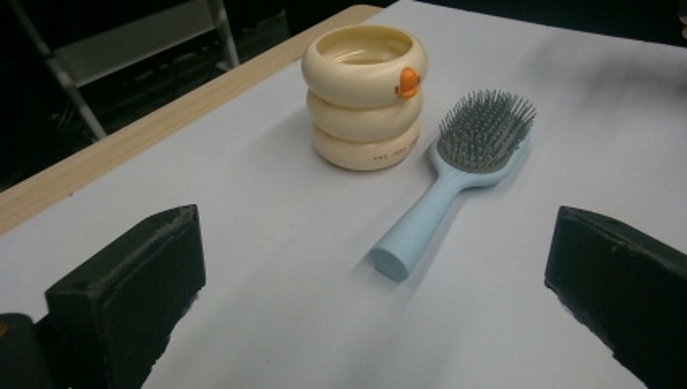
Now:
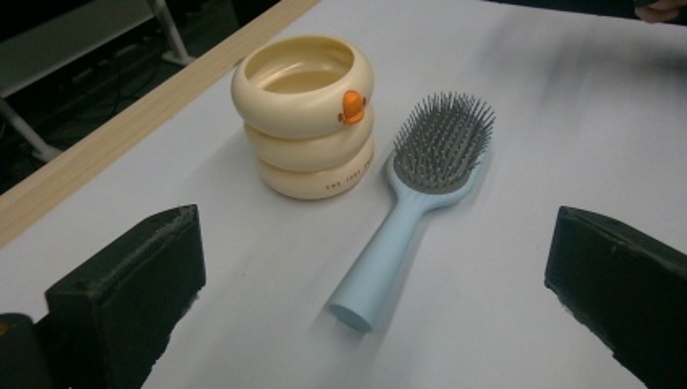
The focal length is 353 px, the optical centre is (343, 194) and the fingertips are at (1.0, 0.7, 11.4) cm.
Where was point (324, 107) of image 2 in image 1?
[383, 80]
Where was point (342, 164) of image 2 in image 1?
[391, 139]
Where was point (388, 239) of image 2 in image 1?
[428, 203]
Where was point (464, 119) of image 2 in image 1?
[506, 111]
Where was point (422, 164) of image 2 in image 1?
[464, 144]
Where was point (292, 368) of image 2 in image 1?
[330, 304]
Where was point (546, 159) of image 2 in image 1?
[583, 157]
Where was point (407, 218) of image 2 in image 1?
[446, 190]
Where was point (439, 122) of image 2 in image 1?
[483, 111]
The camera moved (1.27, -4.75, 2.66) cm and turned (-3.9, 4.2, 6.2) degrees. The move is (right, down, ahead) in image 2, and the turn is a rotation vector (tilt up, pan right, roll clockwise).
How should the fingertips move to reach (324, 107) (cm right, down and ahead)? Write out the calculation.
In image 1: (383, 80)
Lens distortion: small
Without the rotation = (383, 80) rotated by (3.9, -4.2, -6.2) degrees = (344, 51)
Disparity in y = 51 - 107 = -56 px
Pixels from centre = 51 - 194 = -143 px
Depth = (focal length * move down - pixels from centre * move ahead) / disparity = (353 * (-4.75) - (-143) * 2.66) / (-56) = (-1676.75 - (-380.38)) / (-56) = -1296.37 / (-56) = 23.1 cm
Right of the camera = (x - centre x) * depth / focal length = (324 - 343) * 23.1 / 353 = -1.2 cm
Down from the camera = (y - centre y) * depth / focal length = (107 - 194) * 23.1 / 353 = -5.7 cm
Offset = (right, down, depth) - fingertips = (-1.2, -5.7, 23.1) - (1.0, 0.7, 11.4) = (-2.2, -6.4, 11.7) cm
Between the fingers? no
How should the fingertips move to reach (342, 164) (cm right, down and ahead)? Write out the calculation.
In image 1: (391, 139)
Lens distortion: small
Without the rotation = (391, 139) rotated by (3.9, -4.2, -6.2) degrees = (358, 111)
Disparity in y = 111 - 164 = -53 px
Pixels from centre = 111 - 194 = -83 px
Depth = (focal length * move down - pixels from centre * move ahead) / disparity = (353 * (-4.75) - (-83) * 2.66) / (-53) = (-1676.75 - (-220.78)) / (-53) = -1455.97 / (-53) = 27.5 cm
Right of the camera = (x - centre x) * depth / focal length = (342 - 343) * 27.5 / 353 = -0.1 cm
Down from the camera = (y - centre y) * depth / focal length = (164 - 194) * 27.5 / 353 = -2.3 cm
Offset = (right, down, depth) - fingertips = (-0.1, -2.3, 27.5) - (1.0, 0.7, 11.4) = (-1.1, -3.0, 16.1) cm
Between the fingers? no
